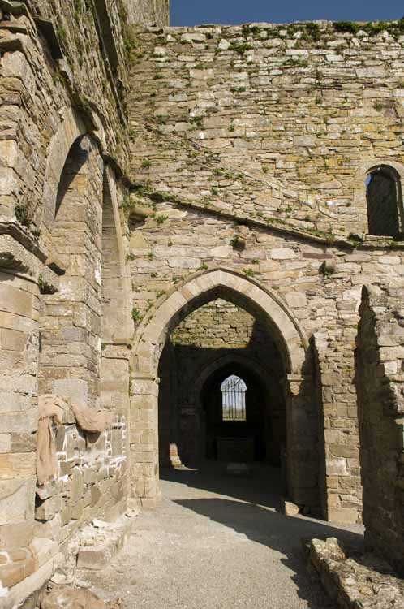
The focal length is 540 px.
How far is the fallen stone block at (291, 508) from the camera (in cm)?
793.0
